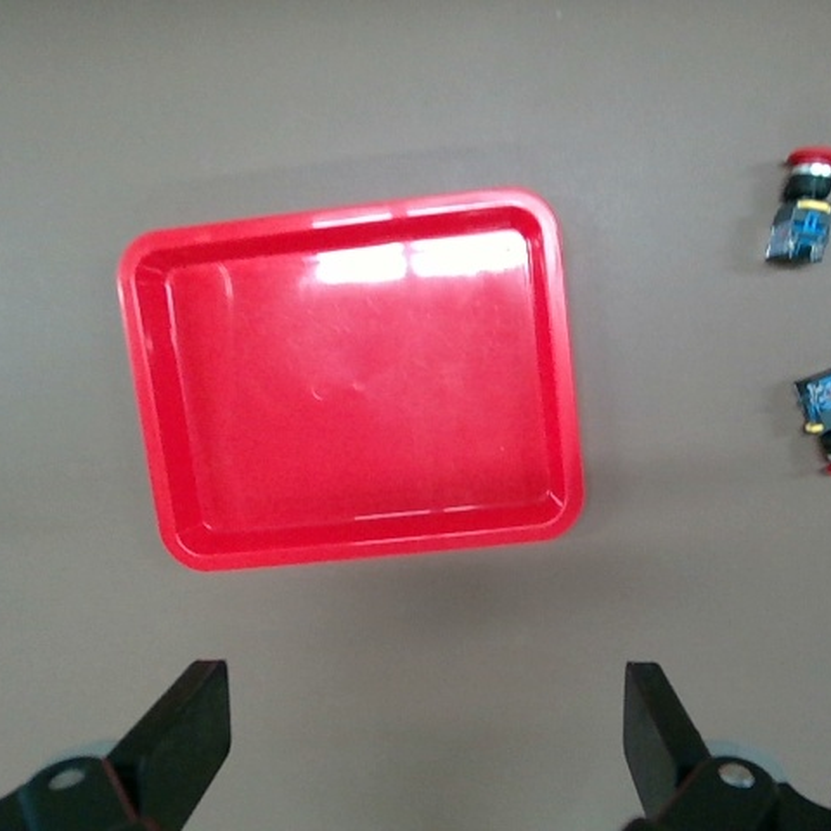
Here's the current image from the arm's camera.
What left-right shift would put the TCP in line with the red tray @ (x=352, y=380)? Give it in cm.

8.5 cm to the left.

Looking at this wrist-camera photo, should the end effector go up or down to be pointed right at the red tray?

Up.

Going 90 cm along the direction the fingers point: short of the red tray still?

No.

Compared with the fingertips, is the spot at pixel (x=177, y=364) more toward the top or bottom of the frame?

Top.

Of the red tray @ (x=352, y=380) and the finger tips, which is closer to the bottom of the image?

The finger tips.

